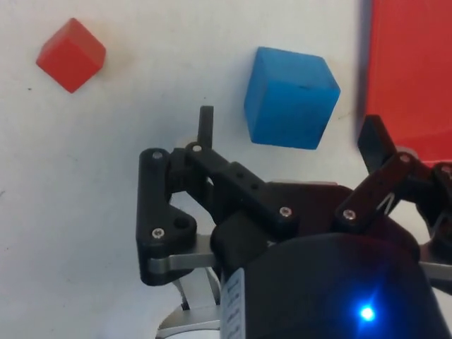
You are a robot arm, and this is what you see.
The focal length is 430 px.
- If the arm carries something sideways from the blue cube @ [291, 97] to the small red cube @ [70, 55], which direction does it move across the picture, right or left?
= left
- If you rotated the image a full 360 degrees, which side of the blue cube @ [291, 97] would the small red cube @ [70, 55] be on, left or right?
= left
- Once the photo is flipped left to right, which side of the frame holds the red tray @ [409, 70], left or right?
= left
